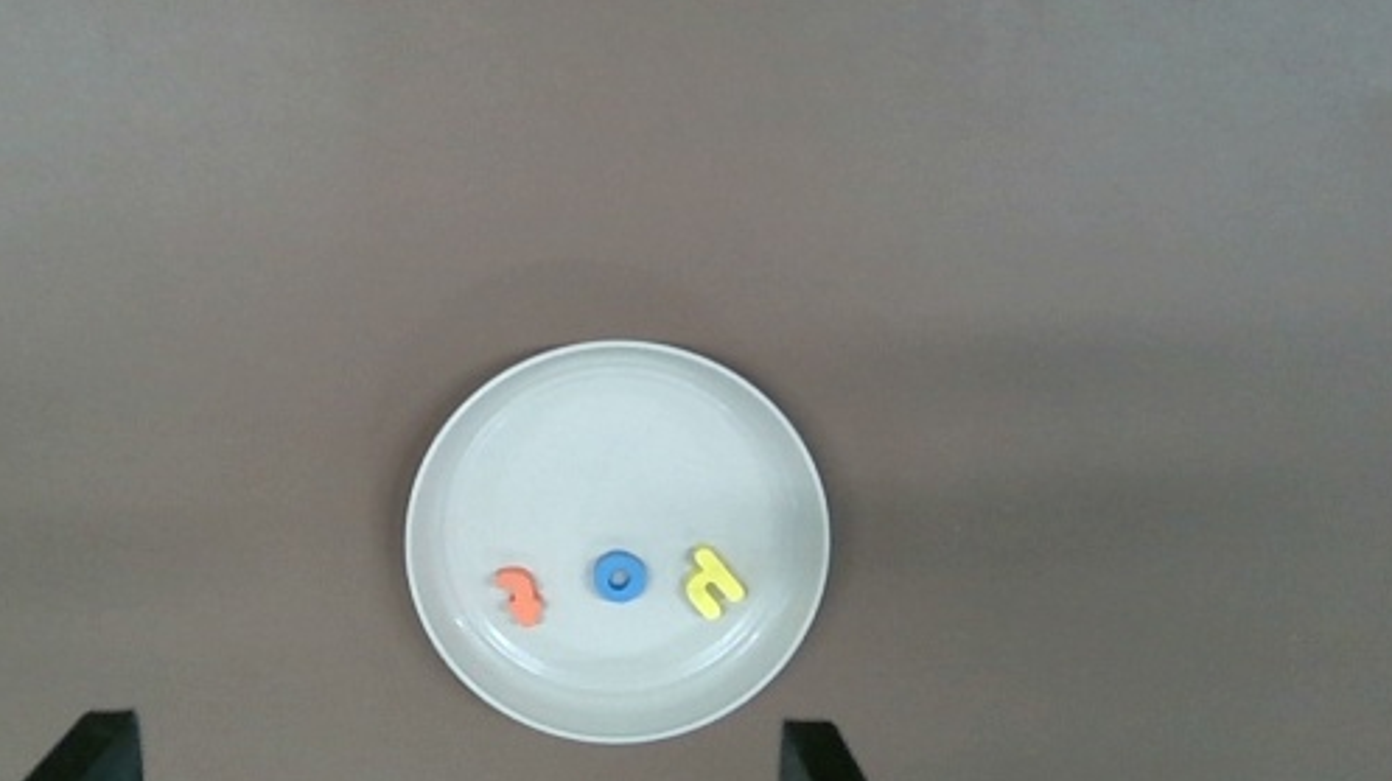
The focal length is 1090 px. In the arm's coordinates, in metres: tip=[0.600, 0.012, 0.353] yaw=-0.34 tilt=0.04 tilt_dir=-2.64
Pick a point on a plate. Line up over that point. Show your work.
Plate: pixel (620, 538)
Where the gripper would land: (531, 371)
Gap right in the image ≈ 0.041 m
Gap up in the image ≈ -0.086 m
Image right, in the arm's axes = (cos(yaw), sin(yaw)) = (cos(-0.34), sin(-0.34)) = (0.943, -0.333)
Image up, in the arm's axes = (-sin(yaw), cos(yaw)) = (0.333, 0.943)
Move = gap right × image right + gap up × image up = 0.041 × (0.943, -0.333) + (-0.086) × (0.333, 0.943) = (0.010, -0.095) m
Target = tip + move = (0.600, 0.012) + (0.010, -0.095) = (0.610, -0.083) m
Distance to move = √(0.010² + (-0.095)²) = 0.096 m
Lined up before moving (within 0.02 m)? 0.096 ≥ 0.02, so no
